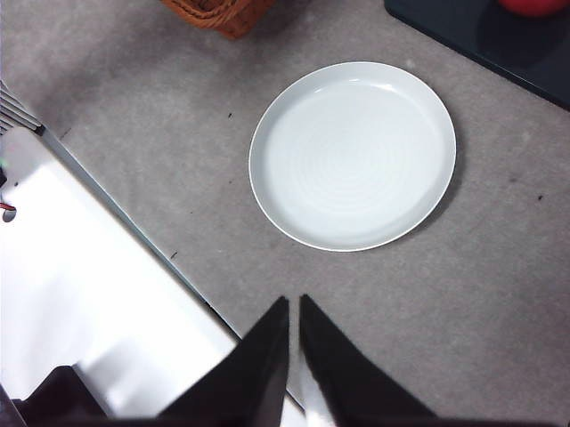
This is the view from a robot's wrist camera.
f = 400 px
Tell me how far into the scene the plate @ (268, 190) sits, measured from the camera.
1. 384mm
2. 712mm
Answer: 1
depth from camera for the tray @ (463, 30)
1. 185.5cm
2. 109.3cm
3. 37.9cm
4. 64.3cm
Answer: 3
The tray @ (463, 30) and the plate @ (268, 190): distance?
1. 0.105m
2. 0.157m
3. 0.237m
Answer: 3
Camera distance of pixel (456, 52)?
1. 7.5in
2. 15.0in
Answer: 2
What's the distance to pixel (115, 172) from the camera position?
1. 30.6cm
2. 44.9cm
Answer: 2
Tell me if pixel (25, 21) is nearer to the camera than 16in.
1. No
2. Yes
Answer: 1
